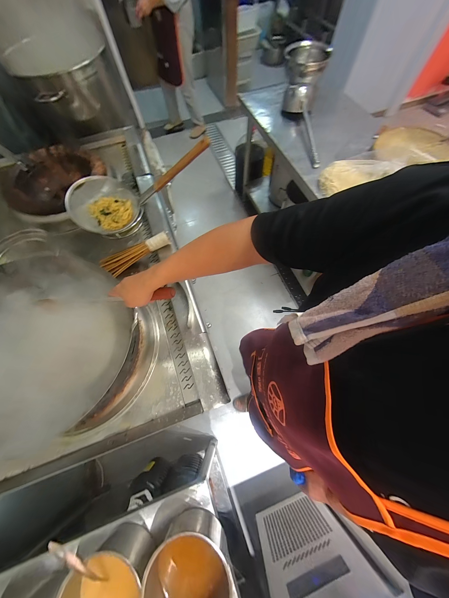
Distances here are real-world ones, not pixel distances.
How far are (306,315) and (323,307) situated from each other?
0.023 m

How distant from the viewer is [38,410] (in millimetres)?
367

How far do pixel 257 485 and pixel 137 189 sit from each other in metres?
1.697

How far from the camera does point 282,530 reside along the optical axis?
2.640 ft

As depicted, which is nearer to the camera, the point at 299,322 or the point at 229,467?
the point at 299,322

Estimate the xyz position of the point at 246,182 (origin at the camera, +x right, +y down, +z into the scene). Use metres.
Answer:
(0.191, -1.030, 1.780)

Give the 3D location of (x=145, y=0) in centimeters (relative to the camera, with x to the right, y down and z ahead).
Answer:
(-53.9, -202.9, 137.2)

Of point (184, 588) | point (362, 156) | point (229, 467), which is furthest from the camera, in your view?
point (229, 467)

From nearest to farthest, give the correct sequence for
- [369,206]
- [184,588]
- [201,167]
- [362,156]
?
[369,206] < [184,588] < [362,156] < [201,167]

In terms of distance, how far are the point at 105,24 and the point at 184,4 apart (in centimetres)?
64.1

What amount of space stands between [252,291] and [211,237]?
1.199 meters

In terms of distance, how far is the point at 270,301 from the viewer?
5.087ft

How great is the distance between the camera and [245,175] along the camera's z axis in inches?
67.83

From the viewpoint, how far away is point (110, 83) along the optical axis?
3.919ft

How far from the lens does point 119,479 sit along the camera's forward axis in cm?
111.1

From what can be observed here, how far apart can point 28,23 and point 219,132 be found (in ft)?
5.814

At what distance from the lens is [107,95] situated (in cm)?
120.8

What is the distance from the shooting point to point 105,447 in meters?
0.575

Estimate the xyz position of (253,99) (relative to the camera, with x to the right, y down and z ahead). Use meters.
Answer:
(0.175, -1.197, 1.209)

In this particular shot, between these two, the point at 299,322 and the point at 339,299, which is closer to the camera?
the point at 339,299

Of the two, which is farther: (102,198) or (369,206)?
(102,198)

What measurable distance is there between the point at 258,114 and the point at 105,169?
3.073 feet

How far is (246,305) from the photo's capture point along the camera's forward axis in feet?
5.074
